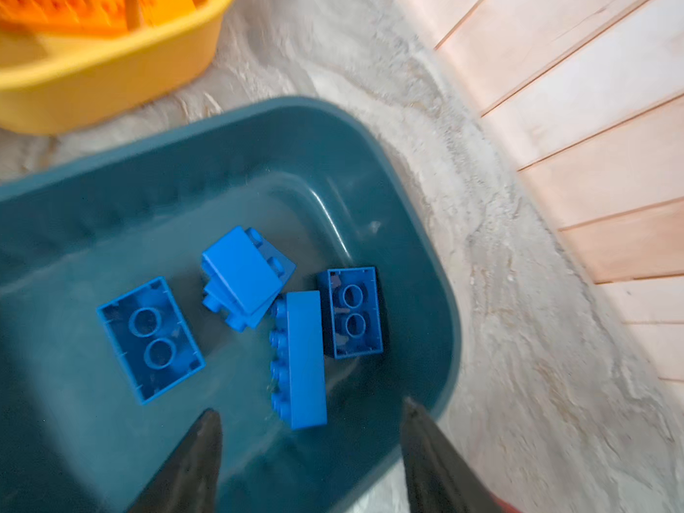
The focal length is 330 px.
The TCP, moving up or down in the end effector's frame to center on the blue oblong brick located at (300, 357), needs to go 4.0 cm down.
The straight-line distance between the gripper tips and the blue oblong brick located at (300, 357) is 7.6 cm.
